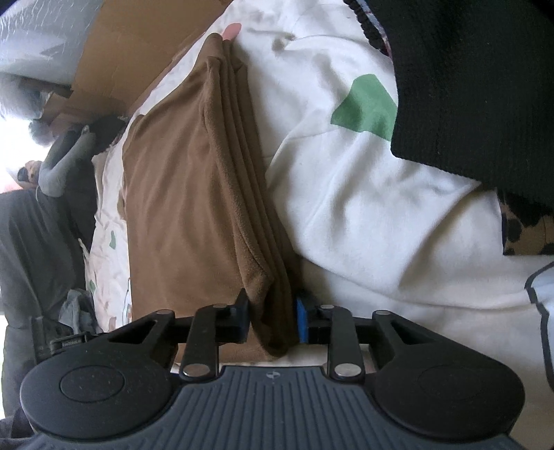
Operator: the depth at the surface at (162, 437)?
Robot: 3.4 cm
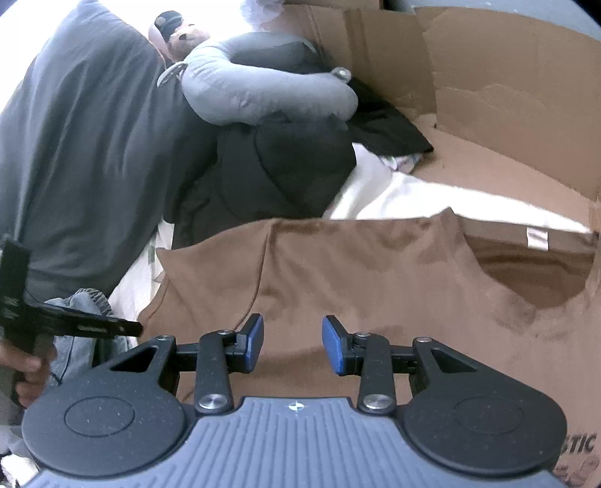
Operator: the depth at the grey neck pillow at (262, 94)?
Robot: 29.8 cm
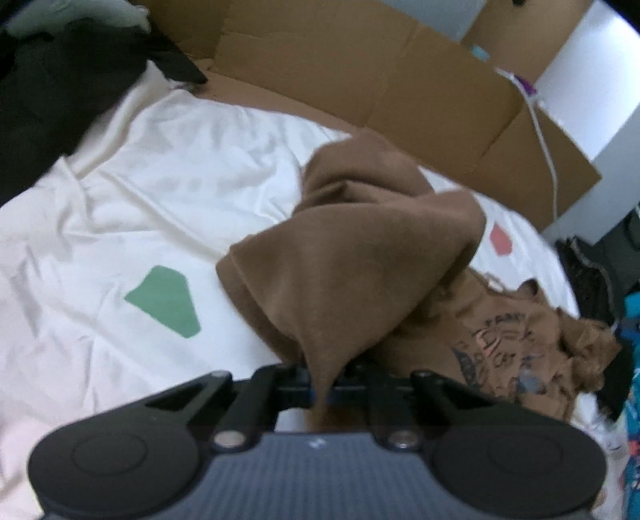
Operator: the depth at the white sheet at (160, 200)?
Robot: 20.0 cm
